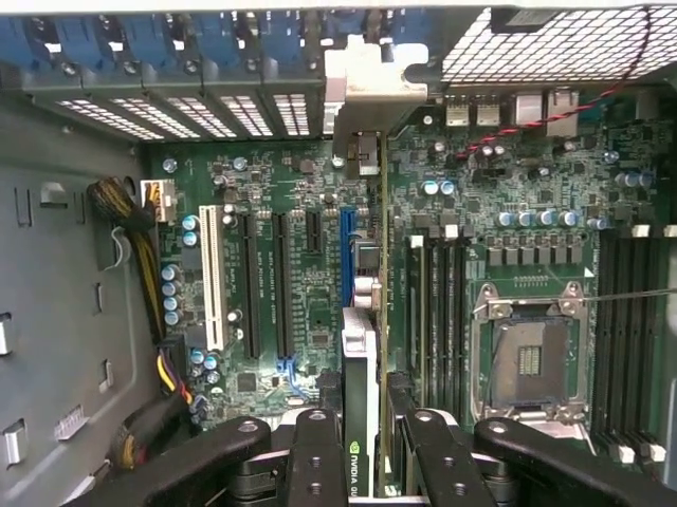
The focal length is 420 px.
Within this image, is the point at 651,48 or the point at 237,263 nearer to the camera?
the point at 651,48

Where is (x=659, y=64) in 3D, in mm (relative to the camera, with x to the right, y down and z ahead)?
(150, -90, 192)

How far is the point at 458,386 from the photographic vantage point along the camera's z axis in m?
0.267

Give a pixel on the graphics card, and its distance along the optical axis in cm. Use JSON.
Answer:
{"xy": [360, 424], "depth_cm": 13.5}

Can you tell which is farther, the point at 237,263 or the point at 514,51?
the point at 237,263

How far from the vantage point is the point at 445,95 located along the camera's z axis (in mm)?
230

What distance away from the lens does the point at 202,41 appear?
0.127 meters

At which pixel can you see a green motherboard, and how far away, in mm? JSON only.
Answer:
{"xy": [287, 180], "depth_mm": 253}

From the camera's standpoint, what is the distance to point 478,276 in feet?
0.862

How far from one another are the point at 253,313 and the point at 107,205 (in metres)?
0.106

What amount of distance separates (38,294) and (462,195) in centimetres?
22.2

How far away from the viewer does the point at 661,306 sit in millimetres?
269

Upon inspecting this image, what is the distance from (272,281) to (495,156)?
0.509ft

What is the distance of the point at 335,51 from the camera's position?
0.143 metres

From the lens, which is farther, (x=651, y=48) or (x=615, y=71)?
(x=615, y=71)

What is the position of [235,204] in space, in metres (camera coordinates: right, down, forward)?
(-0.062, -0.033, 0.252)

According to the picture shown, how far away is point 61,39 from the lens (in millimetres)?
126

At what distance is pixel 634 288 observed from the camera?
263 millimetres

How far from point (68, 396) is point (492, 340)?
232mm
